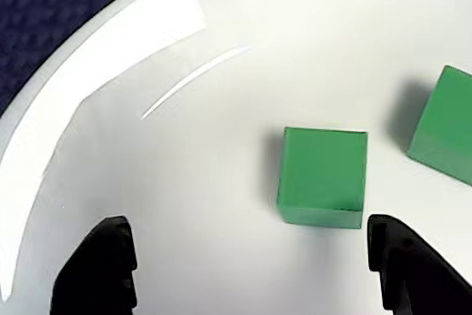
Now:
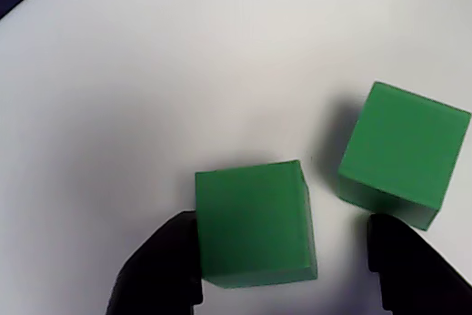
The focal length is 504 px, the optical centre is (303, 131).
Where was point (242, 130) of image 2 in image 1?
[328, 98]
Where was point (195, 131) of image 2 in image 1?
[289, 96]
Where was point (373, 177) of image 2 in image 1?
[442, 135]
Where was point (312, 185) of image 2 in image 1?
[384, 146]
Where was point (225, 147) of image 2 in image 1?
[314, 111]
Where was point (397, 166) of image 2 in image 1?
[460, 129]
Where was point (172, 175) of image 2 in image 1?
[267, 130]
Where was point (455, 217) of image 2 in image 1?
out of view
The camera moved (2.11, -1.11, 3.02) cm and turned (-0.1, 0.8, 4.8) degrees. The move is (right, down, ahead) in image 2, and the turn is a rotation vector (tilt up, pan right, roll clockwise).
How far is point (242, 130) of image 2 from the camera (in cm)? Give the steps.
Match in image 1: (328, 98)
Lens distortion: small
With the camera's turn undone = (328, 98) rotated by (0.1, -0.8, -4.8) degrees = (318, 95)
Parallax in x = 318 - 242 = 76 px
Pixels from centre = 318 - 303 = 15 px
Depth = (focal length × move right - pixels from centre × move ahead) / parallax = (504 × 2.11 - 15 × 3.02) / 76 = (1063.44 - 45.3) / 76 = 1018.14 / 76 = 13.4 cm
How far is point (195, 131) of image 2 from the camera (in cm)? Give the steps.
Match in image 1: (289, 96)
Lens distortion: small
With the camera's turn undone = (289, 96) rotated by (0.1, -0.8, -4.8) degrees = (279, 97)
Parallax in x = 279 - 195 = 84 px
Pixels from centre = 279 - 303 = -24 px
Depth = (focal length × move right - pixels from centre × move ahead) / parallax = (504 × 2.11 - (-24) × 3.02) / 84 = (1063.44 - (-72.48)) / 84 = 1135.92 / 84 = 13.5 cm
